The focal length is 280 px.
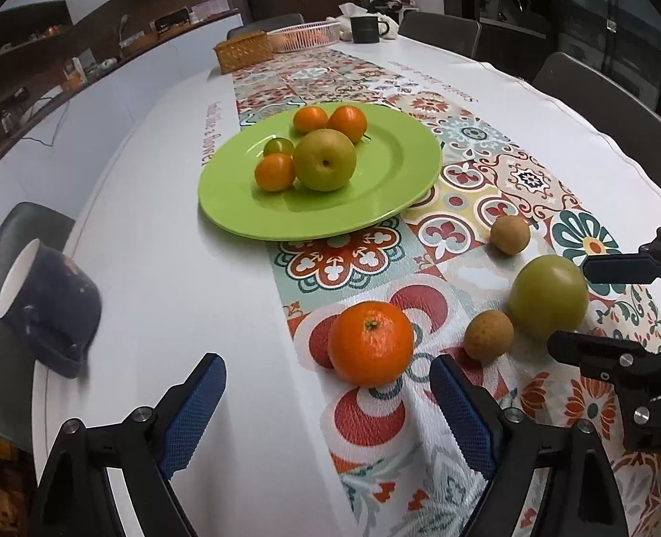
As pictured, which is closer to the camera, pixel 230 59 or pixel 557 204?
pixel 557 204

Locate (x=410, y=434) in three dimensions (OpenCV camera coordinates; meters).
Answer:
(0.039, 0.081, 0.118)

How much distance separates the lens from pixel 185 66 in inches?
49.46

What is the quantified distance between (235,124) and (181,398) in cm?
38.7

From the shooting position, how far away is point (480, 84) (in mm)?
381

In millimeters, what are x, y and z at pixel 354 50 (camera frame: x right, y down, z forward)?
(66, -585, 593)

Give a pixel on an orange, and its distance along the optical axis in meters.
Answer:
(371, 344), 0.116 meters

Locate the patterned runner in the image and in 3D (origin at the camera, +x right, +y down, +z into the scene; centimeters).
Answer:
(427, 469), at (4.8, 9.6, 10.6)

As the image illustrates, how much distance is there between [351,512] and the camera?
0.320ft

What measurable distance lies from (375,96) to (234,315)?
35.4 centimetres

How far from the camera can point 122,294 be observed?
0.20 m

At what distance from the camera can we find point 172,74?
4.131 ft

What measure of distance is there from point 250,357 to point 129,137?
0.64 m

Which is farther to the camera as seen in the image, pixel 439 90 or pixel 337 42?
pixel 337 42

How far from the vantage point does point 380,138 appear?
25.8cm

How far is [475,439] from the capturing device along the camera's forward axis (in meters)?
0.07

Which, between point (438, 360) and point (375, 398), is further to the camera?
point (375, 398)

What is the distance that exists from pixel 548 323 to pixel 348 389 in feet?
0.37

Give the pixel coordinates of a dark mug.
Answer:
(50, 308)

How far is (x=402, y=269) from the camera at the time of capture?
6.88 inches
